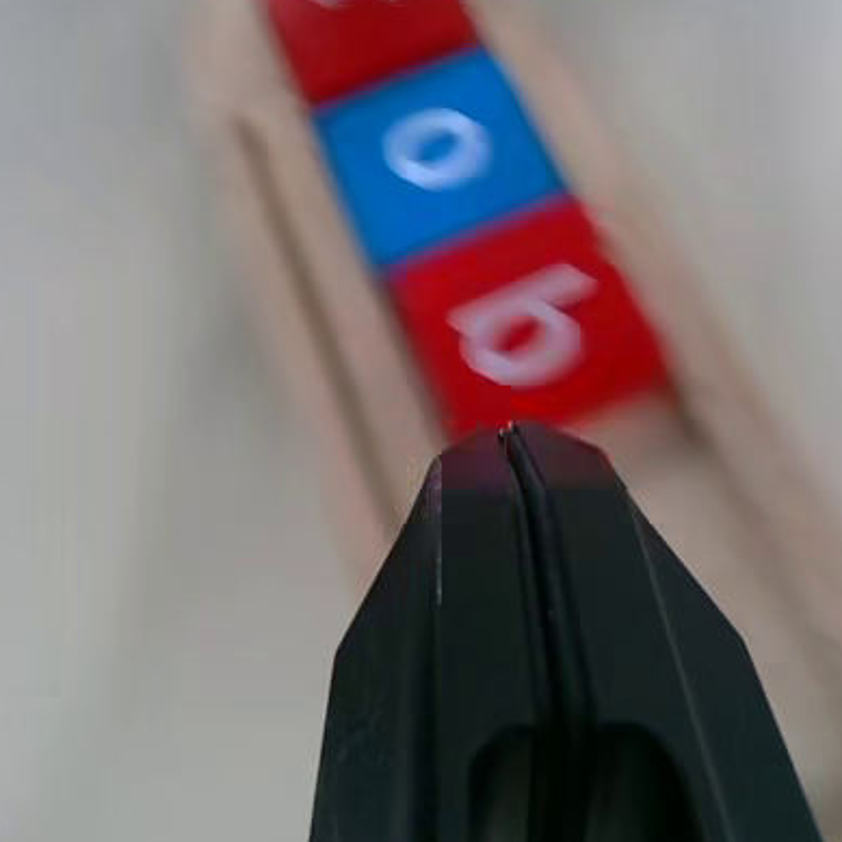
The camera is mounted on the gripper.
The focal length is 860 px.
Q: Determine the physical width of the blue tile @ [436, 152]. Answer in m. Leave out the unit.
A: 0.03
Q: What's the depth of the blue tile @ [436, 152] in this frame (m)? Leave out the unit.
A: 0.13
